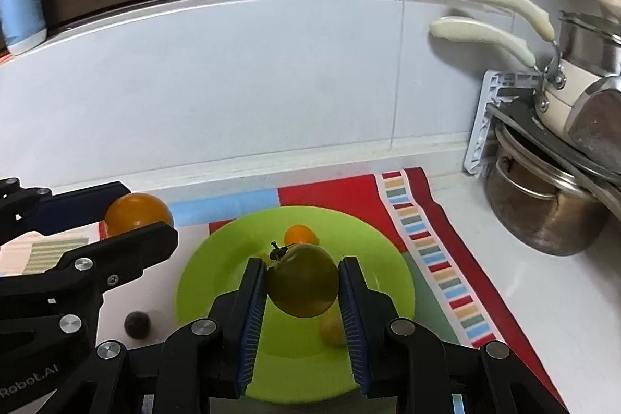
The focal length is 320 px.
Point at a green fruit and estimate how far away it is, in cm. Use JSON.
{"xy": [304, 281], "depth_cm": 10.8}
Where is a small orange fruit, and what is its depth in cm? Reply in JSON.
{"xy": [301, 235], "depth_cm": 31.9}
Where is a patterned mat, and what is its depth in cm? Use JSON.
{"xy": [428, 234], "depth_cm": 35.1}
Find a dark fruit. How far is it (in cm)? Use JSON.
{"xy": [137, 325], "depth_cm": 24.0}
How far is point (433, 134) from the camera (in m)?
0.42
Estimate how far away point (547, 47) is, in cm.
36.5
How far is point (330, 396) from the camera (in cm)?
19.5
